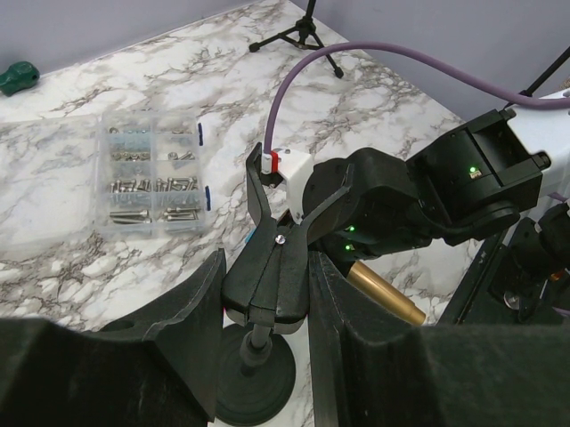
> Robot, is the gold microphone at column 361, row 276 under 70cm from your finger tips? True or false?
True
